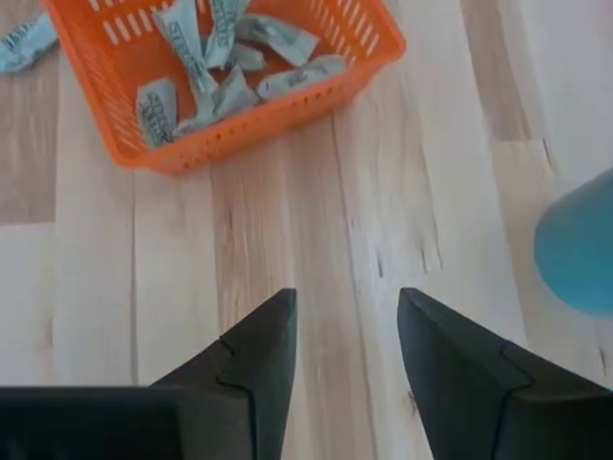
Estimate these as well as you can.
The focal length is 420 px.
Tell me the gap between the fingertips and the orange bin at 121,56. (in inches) About 8.8 in.
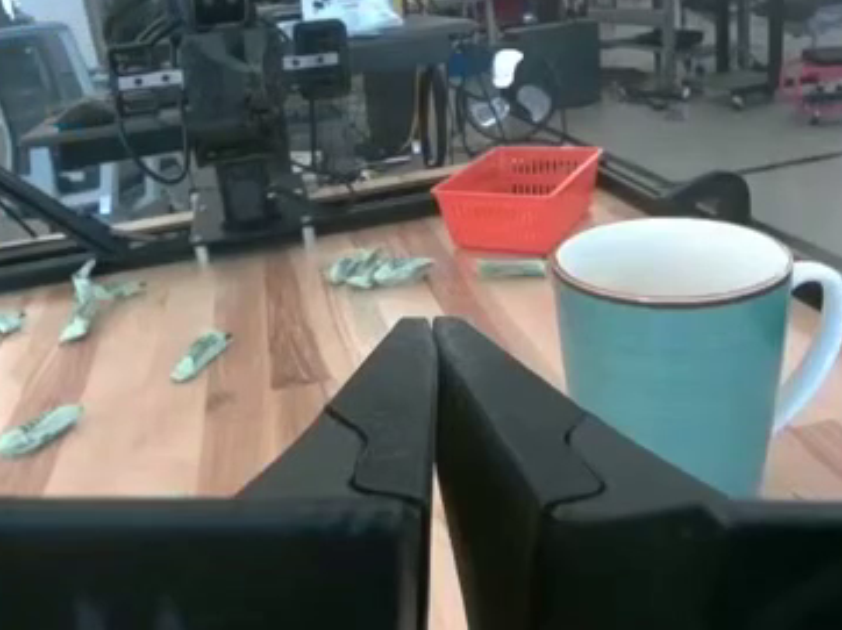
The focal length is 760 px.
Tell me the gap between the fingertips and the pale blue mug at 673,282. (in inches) About 8.5 in.
